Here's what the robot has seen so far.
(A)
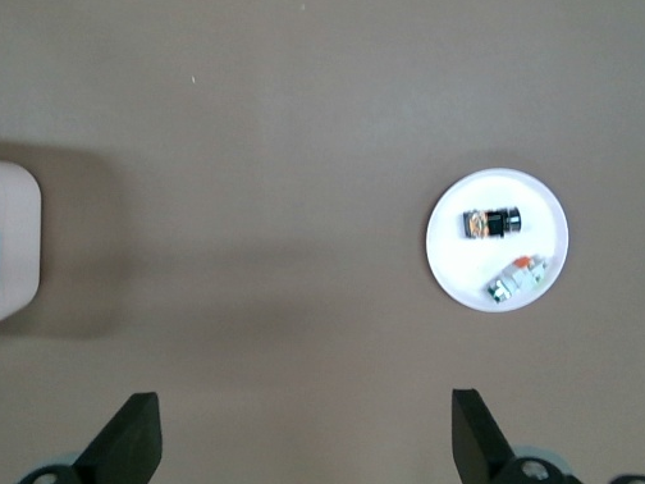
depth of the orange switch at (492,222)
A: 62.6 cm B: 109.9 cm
A
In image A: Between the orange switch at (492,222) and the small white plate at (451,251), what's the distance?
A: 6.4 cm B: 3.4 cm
A
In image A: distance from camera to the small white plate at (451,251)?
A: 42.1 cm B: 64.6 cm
B
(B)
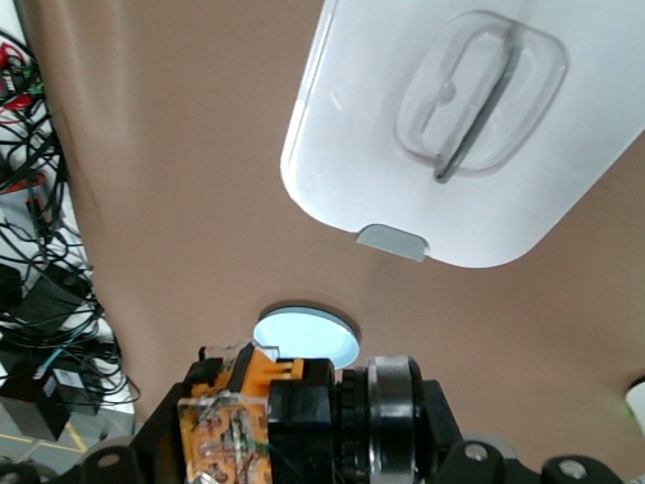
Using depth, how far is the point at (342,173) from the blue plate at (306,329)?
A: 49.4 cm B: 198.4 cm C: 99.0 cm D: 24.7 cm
A
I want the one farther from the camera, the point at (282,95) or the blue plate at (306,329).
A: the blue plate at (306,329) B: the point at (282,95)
A
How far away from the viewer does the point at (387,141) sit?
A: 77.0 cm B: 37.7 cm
B
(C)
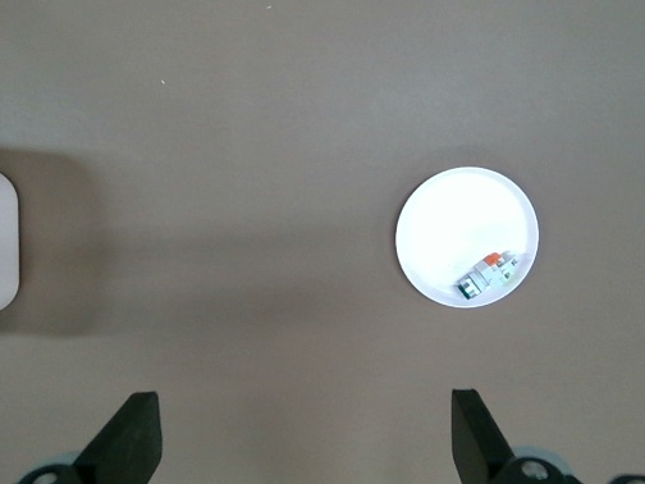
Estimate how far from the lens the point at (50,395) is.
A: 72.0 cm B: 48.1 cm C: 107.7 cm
A
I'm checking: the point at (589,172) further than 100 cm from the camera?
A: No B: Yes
A
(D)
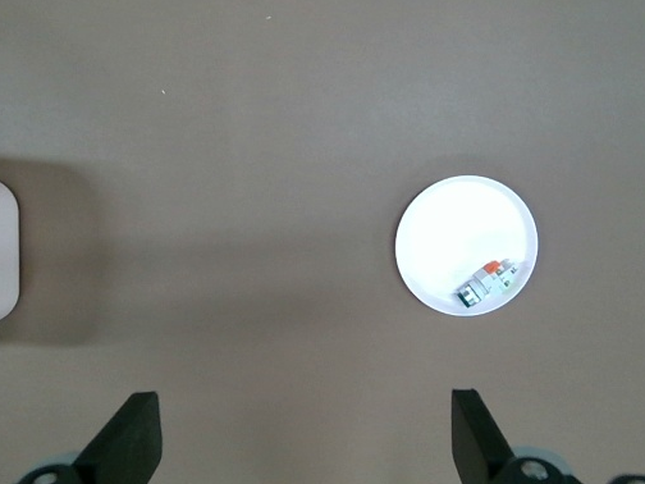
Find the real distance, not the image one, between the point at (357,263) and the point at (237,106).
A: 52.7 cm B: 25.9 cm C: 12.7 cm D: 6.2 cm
B
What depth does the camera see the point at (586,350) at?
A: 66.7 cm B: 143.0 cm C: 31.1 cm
A
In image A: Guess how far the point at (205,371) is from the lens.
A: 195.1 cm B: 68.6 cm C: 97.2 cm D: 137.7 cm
B
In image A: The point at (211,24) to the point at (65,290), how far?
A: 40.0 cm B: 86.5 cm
A
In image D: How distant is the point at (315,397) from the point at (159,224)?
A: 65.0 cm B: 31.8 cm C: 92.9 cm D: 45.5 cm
B
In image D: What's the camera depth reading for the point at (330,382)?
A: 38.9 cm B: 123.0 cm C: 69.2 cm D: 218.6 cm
C
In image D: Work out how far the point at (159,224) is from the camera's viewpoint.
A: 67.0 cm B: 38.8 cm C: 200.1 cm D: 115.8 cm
A
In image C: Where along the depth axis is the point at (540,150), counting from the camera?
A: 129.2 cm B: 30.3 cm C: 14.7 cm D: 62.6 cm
D
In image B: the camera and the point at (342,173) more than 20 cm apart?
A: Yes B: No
A
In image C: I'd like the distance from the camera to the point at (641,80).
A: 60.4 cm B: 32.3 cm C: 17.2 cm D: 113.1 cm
A
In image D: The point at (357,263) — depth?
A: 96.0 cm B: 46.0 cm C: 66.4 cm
C
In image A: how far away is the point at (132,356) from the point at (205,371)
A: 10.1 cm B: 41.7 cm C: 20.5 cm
A
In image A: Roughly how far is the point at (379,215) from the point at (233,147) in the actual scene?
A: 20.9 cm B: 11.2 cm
A
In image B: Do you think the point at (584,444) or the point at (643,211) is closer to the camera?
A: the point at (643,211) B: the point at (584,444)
A
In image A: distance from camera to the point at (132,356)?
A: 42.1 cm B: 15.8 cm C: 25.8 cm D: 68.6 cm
D
